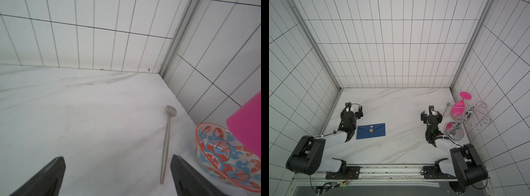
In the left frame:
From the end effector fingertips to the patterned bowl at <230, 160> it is 266 mm.
